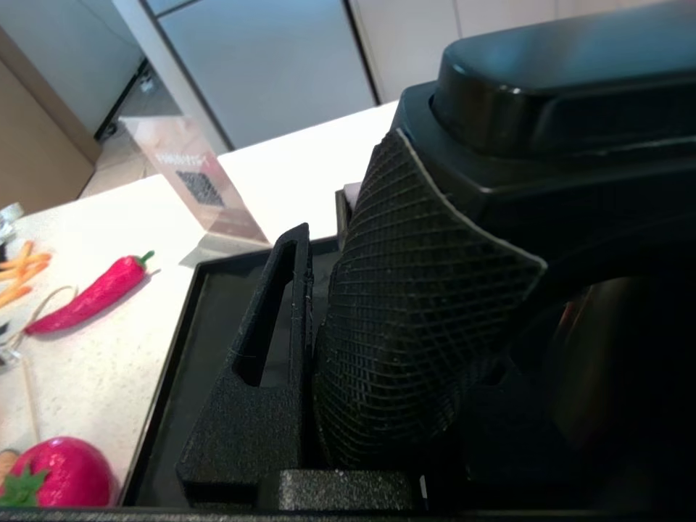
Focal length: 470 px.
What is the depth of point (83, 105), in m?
3.11
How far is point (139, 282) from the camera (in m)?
0.53
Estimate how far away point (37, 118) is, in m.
2.59
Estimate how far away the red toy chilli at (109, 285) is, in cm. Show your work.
Physical size ≈ 14.5 cm
Edges: (45, 333), (152, 255)
Size in the image = √((152 - 45)² + (333 - 255)²) = 132 px
Distance = focal length × physical size / size in the image = 470 × 14.5 / 132 = 51.6 cm
